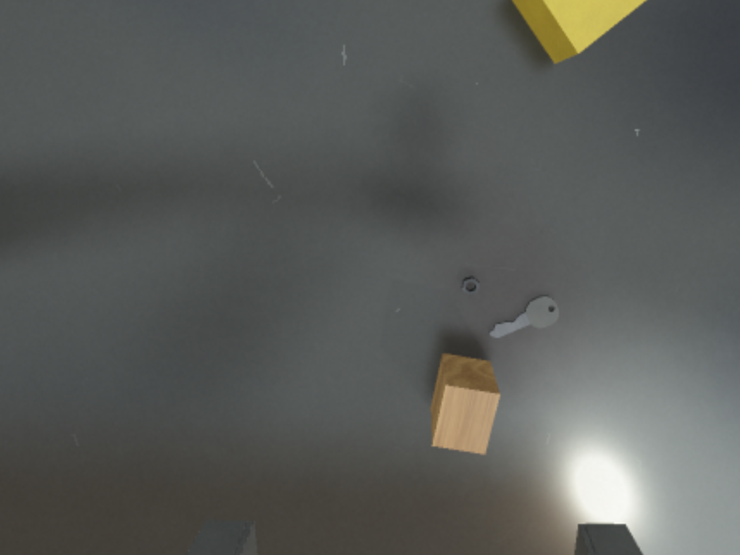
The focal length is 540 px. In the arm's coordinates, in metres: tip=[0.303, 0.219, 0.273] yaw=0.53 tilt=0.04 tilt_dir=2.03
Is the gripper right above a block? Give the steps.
Block: at (464, 404)
Spot straight below the gripper: (417, 274)
Error right in the image ≈ 0.028 m
Error up in the image ≈ -0.064 m
Image right, in the arm's axes = (cos(yaw), sin(yaw)) = (cos(0.53), sin(0.53)) = (0.863, 0.506)
Image up, in the arm's axes = (-sin(yaw), cos(yaw)) = (-0.506, 0.863)
Move = error right * image right + error up * image up = 0.028 * (0.863, 0.506) + (-0.064) * (-0.506, 0.863) = (0.057, -0.041) m
New position = tip + move = (0.303, 0.219) + (0.057, -0.041) = (0.360, 0.178) m
Distance to move = sqrt(0.057^2 + (-0.041)^2) = 0.070 m
Lined up (within 0.02 m)? 0.070 >= 0.02, so no
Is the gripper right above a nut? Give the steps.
Nut: at (475, 288)
Spot straight below the gripper: (417, 274)
Error right in the image ≈ 0.035 m
Error up in the image ≈ -0.008 m
Image right, in the arm's axes = (cos(yaw), sin(yaw)) = (cos(0.53), sin(0.53)) = (0.863, 0.506)
Image up, in the arm's axes = (-sin(yaw), cos(yaw)) = (-0.506, 0.863)
Move = error right * image right + error up * image up = 0.035 * (0.863, 0.506) + (-0.008) * (-0.506, 0.863) = (0.034, 0.011) m
New position = tip + move = (0.303, 0.219) + (0.034, 0.011) = (0.337, 0.230) m
Distance to move = sqrt(0.034^2 + 0.011^2) = 0.036 m
Lined up (within 0.02 m)? 0.036 >= 0.02, so no
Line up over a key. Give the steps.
Key: at (530, 316)
Spot straight below the gripper: (417, 274)
Error right in the image ≈ 0.070 m
Error up in the image ≈ -0.026 m
Image right, in the arm's axes = (cos(yaw), sin(yaw)) = (cos(0.53), sin(0.53)) = (0.863, 0.506)
Image up, in the arm's axes = (-sin(yaw), cos(yaw)) = (-0.506, 0.863)
Move = error right * image right + error up * image up = 0.070 * (0.863, 0.506) + (-0.026) * (-0.506, 0.863) = (0.074, 0.013) m
New position = tip + move = (0.303, 0.219) + (0.074, 0.013) = (0.377, 0.232) m
Distance to move = sqrt(0.074^2 + 0.013^2) = 0.075 m
Lined up before the move (within 0.02 m)? 0.075 >= 0.02, so no
